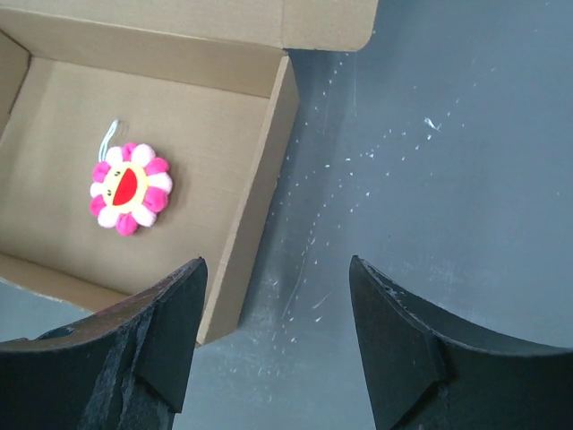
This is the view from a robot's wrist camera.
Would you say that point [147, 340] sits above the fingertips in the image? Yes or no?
no
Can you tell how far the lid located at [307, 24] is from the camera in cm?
19.2 centimetres
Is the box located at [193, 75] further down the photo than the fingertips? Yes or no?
no
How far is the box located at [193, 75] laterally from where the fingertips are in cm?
left: 6.8 centimetres
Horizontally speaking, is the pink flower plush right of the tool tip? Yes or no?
no
